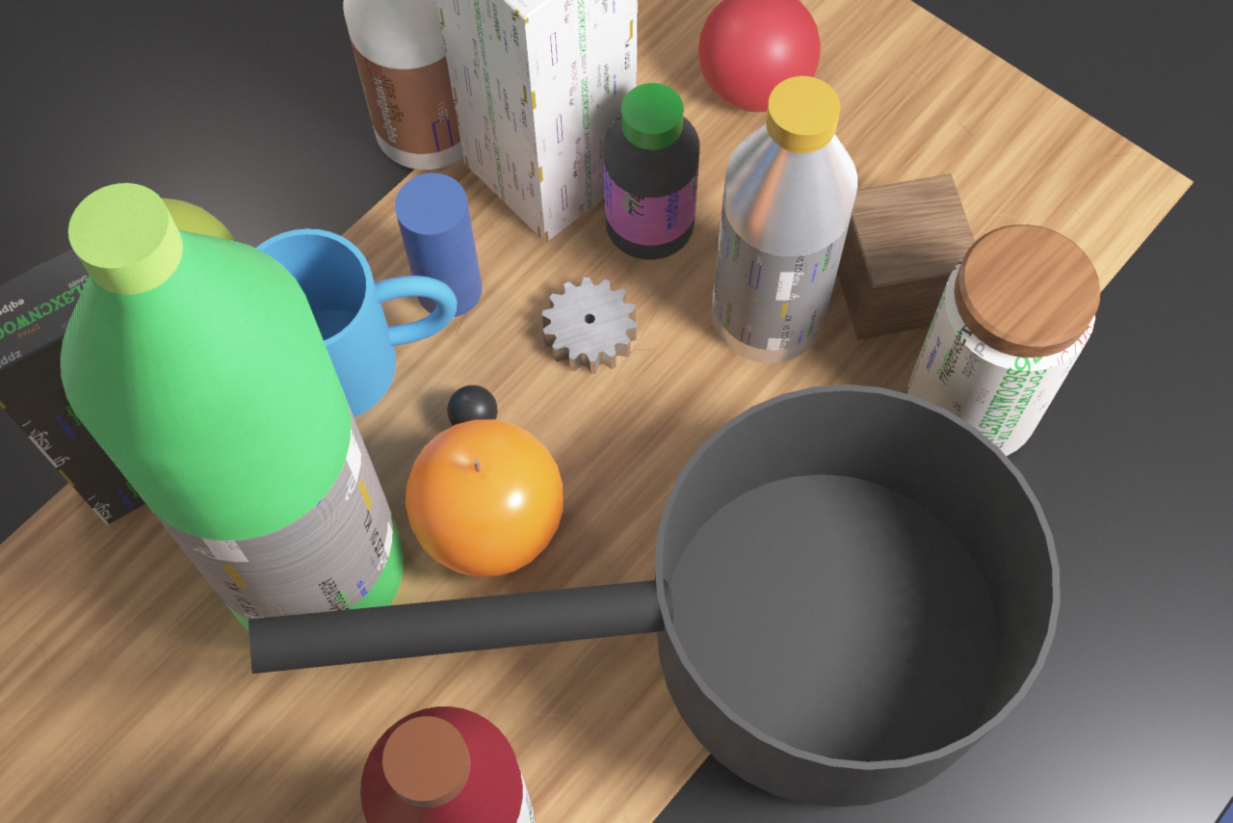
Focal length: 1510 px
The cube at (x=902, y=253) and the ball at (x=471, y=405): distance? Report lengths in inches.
The distance is about 8.9 in.

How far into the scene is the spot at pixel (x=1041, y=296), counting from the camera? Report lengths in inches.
It's about 25.6 in away.

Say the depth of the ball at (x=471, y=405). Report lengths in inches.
Looks like 29.3 in.

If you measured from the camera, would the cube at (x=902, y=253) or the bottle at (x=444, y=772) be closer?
The bottle, by the look of it.

